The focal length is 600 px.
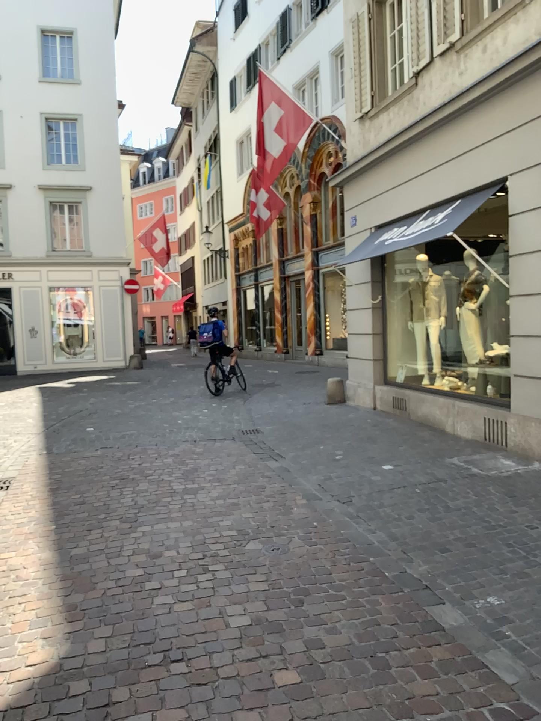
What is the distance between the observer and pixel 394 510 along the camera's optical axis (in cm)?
474

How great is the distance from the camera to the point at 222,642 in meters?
2.87

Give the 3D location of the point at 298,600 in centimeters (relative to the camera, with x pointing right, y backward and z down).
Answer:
(15, -330, 132)

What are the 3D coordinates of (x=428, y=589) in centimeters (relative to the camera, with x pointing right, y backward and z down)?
(89, -343, 131)

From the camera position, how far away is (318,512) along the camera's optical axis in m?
4.76

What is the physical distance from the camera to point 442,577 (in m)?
3.56

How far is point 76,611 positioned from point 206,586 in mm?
712

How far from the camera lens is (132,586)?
3.50 metres

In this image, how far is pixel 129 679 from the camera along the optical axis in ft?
8.57

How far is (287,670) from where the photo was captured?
2645 millimetres

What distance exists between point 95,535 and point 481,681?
2.83 meters

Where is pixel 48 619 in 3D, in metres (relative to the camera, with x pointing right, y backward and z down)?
(-1.17, -3.16, 1.37)

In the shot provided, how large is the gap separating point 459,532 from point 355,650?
1707 millimetres

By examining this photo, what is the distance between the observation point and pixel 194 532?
436cm

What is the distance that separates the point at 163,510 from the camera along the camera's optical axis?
4.91 m
